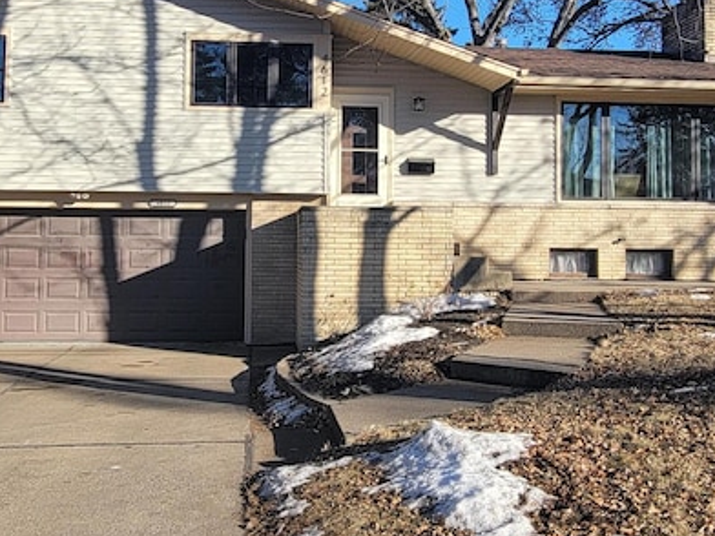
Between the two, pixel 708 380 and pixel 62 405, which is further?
pixel 62 405

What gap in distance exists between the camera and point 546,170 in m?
14.4

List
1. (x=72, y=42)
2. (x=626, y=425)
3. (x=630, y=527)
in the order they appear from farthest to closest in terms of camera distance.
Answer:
(x=72, y=42) → (x=626, y=425) → (x=630, y=527)

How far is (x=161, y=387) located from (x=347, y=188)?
5.40 meters

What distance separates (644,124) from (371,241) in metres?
5.50

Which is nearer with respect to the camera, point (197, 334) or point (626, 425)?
point (626, 425)

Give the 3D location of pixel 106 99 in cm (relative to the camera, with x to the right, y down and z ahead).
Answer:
(-387, -260, 1308)

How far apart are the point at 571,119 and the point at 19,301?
9531mm

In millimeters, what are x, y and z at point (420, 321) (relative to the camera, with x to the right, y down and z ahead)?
(759, 644, 10546)

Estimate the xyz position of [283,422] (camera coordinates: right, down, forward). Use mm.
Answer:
(-692, 1429, 8139)

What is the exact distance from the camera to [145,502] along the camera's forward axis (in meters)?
5.58

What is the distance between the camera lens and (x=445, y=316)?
1066 centimetres

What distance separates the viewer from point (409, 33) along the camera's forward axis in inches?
511

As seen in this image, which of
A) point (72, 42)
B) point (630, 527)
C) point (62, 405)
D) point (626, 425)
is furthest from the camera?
point (72, 42)

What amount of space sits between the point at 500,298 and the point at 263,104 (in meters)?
4.87

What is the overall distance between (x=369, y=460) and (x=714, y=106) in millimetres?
11589

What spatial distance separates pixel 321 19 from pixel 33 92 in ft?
15.0

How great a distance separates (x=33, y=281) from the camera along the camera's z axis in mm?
13643

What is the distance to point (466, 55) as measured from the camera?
517 inches

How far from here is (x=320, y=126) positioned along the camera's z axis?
1349cm

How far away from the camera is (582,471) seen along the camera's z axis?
4597mm

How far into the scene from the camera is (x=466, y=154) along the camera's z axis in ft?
47.0

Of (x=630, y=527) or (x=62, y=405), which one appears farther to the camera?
(x=62, y=405)
